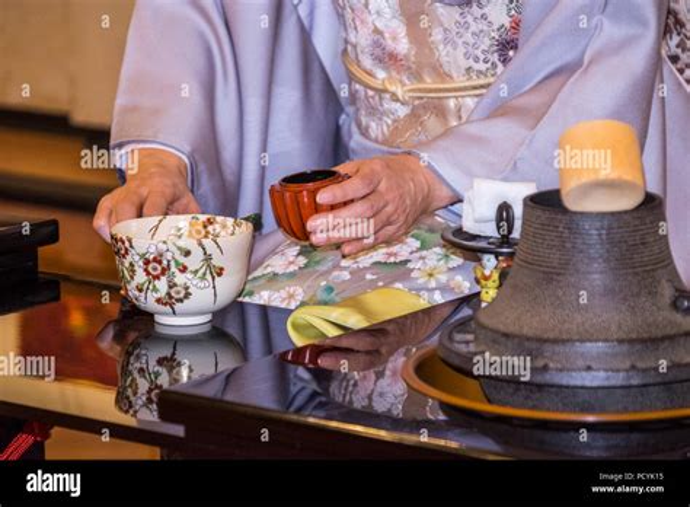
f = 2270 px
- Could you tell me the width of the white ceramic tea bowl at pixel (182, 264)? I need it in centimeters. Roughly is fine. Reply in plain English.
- The true width of the white ceramic tea bowl at pixel (182, 264) is 12 centimeters.
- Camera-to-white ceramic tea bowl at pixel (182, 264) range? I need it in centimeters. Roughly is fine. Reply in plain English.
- From where the picture was taken, the white ceramic tea bowl at pixel (182, 264) is about 207 centimeters away.
